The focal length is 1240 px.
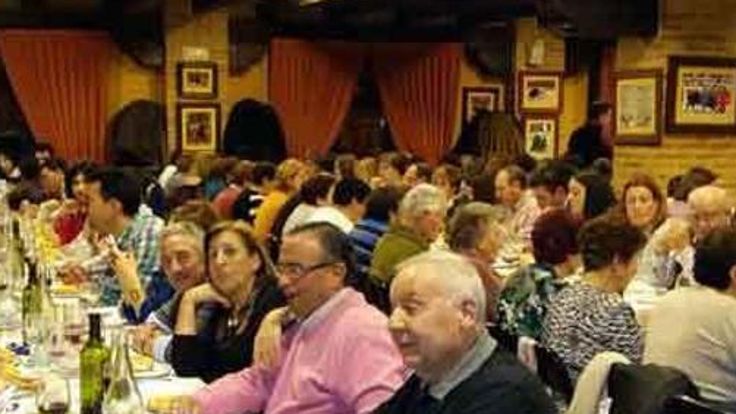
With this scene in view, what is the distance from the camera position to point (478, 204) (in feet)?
17.6

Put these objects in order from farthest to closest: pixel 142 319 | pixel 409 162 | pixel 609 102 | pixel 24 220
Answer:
pixel 609 102 → pixel 409 162 → pixel 24 220 → pixel 142 319

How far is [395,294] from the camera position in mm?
2644

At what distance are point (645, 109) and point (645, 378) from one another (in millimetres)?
5515

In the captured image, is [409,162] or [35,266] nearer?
[35,266]

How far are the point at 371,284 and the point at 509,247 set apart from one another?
207 centimetres

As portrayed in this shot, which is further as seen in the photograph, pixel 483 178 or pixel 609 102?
pixel 609 102

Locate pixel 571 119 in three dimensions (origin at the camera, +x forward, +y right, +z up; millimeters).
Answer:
(15638, 2517, 1079)

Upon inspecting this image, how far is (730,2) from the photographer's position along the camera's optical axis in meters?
8.79

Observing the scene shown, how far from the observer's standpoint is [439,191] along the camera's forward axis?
6.27 metres

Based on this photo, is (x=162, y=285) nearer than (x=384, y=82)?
Yes

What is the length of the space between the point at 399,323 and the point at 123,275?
2411mm

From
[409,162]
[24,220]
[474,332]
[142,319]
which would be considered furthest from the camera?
[409,162]

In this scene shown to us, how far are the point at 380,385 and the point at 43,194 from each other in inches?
322

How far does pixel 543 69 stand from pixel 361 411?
12095mm

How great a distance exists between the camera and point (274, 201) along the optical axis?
8.43 metres

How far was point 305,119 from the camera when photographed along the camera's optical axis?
15.5m

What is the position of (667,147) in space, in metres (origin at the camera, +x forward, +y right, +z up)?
(8.69, 2.06, 0.40)

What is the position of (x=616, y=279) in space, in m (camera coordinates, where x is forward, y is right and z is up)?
(4.30, 0.85, -0.25)

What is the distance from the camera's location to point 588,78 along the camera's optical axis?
15515 millimetres

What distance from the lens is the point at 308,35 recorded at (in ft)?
50.5

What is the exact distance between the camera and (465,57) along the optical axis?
16313 millimetres

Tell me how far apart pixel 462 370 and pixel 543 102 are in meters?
12.4
